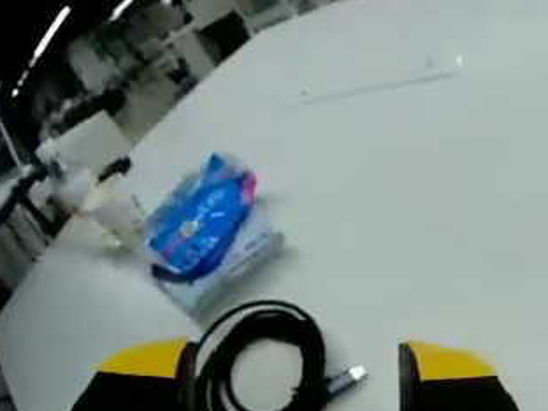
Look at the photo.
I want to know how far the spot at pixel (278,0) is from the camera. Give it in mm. The spot at pixel (278,0) sits about 2535 mm away.
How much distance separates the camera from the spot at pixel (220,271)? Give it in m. I'd say 0.317 m.
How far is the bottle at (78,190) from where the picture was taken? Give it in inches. Its depth is about 17.8 in.
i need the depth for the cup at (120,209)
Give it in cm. Close to 43.0 cm.
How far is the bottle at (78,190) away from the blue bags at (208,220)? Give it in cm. Just about 21.3 cm.
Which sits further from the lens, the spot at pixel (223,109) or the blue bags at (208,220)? The spot at pixel (223,109) is the farther one.
